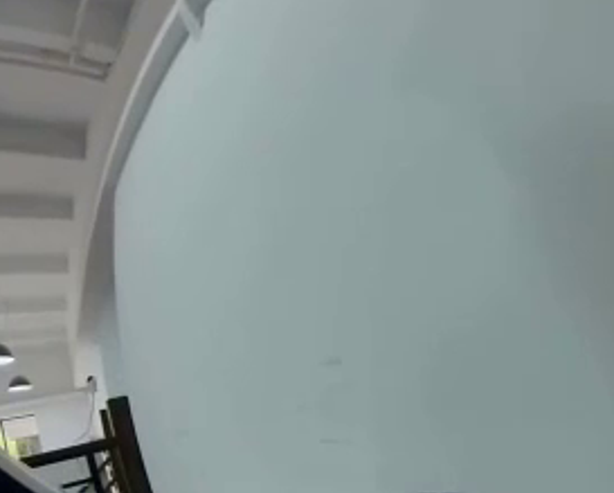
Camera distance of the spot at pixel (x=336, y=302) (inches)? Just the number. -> 14.3
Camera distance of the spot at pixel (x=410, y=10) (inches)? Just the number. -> 13.1
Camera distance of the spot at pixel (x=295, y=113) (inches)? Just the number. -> 18.4
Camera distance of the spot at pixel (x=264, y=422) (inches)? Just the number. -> 18.5
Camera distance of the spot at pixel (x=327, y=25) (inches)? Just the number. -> 17.6
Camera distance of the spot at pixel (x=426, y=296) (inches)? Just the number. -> 10.7
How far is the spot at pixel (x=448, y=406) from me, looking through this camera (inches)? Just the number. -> 9.5
